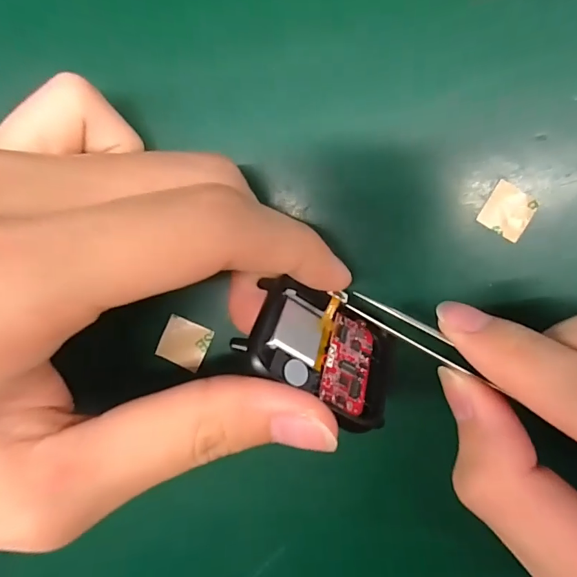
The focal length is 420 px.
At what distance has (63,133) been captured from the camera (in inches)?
4.68

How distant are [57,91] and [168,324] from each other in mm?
72

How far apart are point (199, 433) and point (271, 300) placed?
39 mm

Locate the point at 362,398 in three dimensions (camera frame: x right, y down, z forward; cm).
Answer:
(2.1, 3.1, 11.9)

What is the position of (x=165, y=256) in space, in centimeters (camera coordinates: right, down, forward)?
(-2.4, -0.6, 8.6)

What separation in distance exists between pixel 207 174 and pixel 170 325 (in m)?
0.06

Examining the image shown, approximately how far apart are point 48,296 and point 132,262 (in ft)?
0.05

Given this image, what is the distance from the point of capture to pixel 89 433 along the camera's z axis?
98mm

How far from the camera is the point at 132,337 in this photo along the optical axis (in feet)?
0.46

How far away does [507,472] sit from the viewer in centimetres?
9.7

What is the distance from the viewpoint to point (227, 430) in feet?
0.33

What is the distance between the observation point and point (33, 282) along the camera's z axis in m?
0.07

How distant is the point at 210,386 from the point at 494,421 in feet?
0.23

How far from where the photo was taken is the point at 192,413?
9.9cm

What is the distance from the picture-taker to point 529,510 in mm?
94

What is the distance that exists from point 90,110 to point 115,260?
0.200 ft

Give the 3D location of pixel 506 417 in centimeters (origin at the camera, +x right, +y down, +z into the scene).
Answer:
(5.5, 3.3, 10.1)

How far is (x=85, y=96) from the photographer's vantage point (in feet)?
0.39
